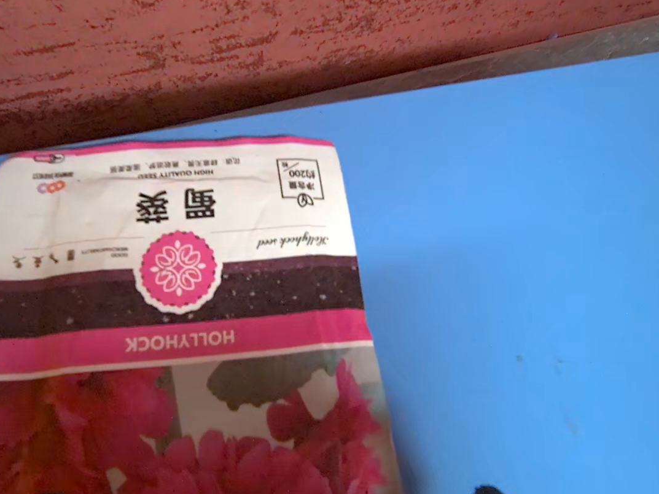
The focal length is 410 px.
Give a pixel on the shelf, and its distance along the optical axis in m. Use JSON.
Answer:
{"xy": [607, 293], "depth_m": 0.146}

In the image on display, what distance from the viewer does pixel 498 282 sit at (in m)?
0.141

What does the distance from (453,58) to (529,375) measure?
36.7 centimetres

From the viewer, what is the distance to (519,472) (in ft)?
0.385

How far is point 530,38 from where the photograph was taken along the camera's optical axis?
46.0 centimetres

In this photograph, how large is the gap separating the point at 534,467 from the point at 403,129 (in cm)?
10.9

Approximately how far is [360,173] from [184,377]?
0.086 metres

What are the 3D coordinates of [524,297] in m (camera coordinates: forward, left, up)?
(0.140, -0.060, -0.015)

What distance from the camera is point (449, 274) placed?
0.138 metres

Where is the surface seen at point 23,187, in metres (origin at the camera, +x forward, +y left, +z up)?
(0.118, 0.096, 0.018)

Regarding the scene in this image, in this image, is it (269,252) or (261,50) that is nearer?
(269,252)

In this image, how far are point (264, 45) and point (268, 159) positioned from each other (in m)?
0.216

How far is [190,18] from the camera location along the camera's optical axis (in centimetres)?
27.5

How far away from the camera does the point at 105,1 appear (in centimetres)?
24.1

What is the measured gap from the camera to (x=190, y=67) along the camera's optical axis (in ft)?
1.001

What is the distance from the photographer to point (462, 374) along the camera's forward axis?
0.125 meters

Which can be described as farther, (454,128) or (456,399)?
(454,128)

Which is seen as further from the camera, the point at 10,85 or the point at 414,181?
the point at 10,85
